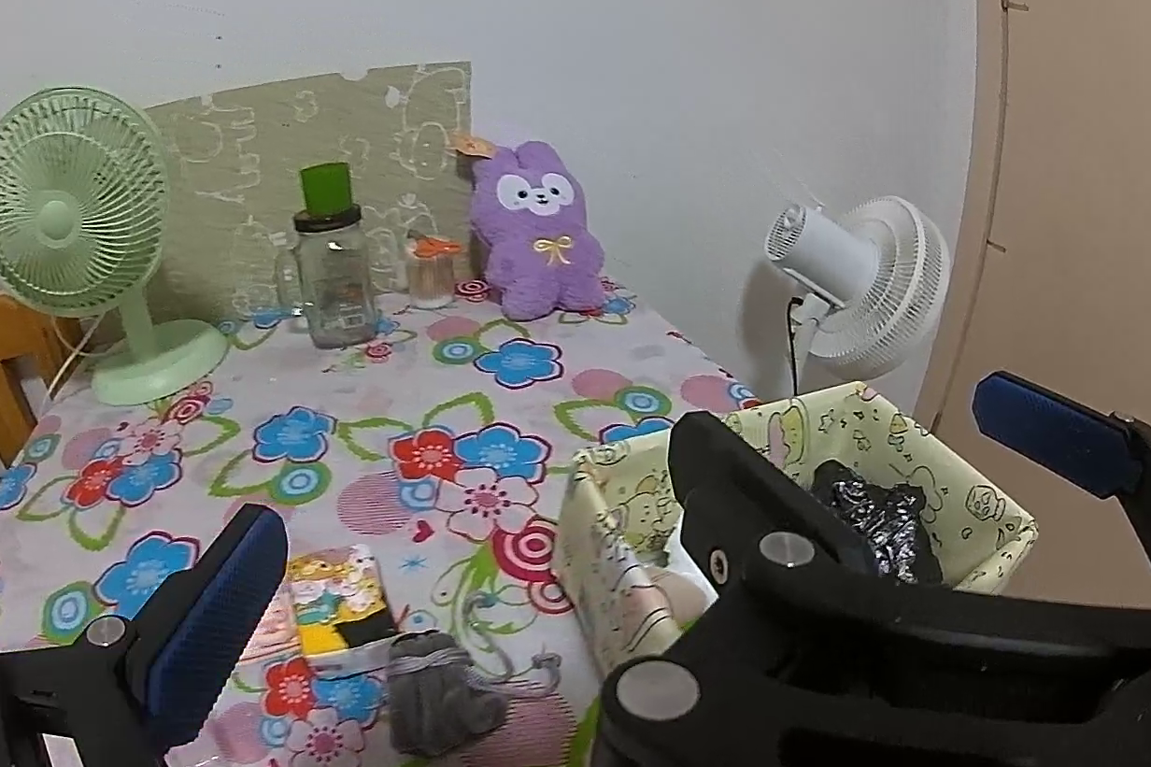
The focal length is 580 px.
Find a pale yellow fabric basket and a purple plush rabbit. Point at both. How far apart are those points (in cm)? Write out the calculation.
Pale yellow fabric basket: pixel (964, 517), depth ~ 22.2 cm
Purple plush rabbit: pixel (544, 263), depth ~ 61.7 cm
Gap in the image plane ~ 26.9 cm
Depth gap = 61.7 - 22.2 = 39.5 cm
Total distance = sqrt(gap in the image plane**2 + depth gap**2) = sqrt(26.9**2 + 39.5**2) = 47.8 cm
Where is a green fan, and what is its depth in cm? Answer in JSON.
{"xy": [66, 183], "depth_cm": 35.4}
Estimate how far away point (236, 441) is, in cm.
44.2
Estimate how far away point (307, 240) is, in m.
0.54
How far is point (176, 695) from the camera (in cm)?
6.2
